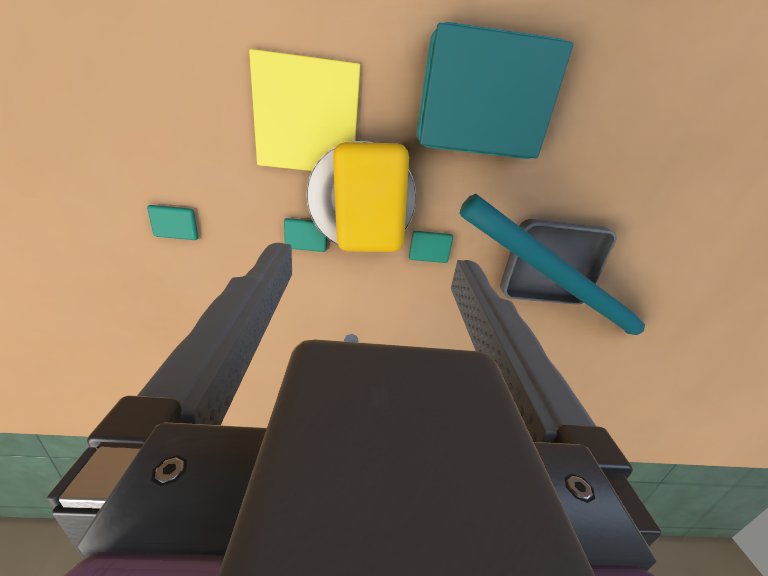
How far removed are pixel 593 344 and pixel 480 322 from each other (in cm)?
34.3

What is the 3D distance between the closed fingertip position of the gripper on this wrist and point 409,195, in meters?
0.146

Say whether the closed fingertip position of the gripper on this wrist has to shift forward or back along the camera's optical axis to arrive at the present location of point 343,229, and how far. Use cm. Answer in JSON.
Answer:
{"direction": "forward", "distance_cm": 11.5}

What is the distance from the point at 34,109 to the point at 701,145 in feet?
1.806

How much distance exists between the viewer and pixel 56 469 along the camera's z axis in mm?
1655

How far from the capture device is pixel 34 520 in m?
1.842

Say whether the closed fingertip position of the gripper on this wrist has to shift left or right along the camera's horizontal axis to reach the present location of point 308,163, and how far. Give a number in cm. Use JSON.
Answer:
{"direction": "left", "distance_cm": 5.9}

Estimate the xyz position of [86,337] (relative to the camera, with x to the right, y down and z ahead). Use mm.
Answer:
(-328, 55, 370)

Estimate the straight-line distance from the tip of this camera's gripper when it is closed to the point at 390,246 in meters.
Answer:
0.126

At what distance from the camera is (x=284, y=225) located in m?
0.309

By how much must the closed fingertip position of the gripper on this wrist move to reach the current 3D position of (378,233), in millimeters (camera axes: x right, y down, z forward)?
(0, -36, 116)

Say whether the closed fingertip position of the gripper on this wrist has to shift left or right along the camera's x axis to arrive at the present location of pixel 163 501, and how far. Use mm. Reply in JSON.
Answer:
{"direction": "left", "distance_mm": 27}

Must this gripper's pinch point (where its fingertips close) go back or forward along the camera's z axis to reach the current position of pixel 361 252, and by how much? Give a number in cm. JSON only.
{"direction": "forward", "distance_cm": 16.2}

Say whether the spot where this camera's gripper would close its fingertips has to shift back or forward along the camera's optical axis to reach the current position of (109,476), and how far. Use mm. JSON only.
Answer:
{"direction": "back", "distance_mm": 110}

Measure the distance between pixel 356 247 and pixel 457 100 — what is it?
13.7 centimetres

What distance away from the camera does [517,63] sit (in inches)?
9.34

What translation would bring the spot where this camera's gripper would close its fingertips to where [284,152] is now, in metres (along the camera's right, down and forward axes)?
(-0.078, -0.103, 0.112)

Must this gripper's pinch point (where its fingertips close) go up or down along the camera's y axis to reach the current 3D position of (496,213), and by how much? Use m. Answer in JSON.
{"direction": "up", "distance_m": 0.046}

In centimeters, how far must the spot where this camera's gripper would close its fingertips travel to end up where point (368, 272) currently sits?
17.3

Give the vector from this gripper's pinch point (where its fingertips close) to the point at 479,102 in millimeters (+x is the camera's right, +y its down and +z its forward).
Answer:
(76, -127, 80)
